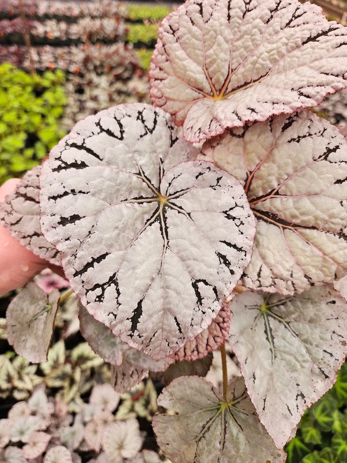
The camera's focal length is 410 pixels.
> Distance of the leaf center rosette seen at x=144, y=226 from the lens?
23.8 cm
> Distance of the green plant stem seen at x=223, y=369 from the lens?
29.6 cm
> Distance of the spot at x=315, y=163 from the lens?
23.6 cm
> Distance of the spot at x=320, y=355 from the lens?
25.5 cm
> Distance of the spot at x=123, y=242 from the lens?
22.7 cm
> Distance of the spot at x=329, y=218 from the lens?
23.4 cm
